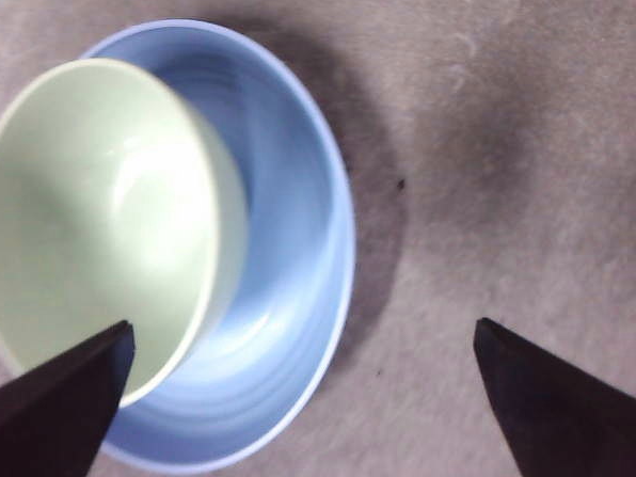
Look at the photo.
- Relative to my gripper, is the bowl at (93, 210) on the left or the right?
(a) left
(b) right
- a
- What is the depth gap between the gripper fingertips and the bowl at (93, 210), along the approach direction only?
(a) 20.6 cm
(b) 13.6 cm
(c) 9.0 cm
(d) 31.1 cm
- b
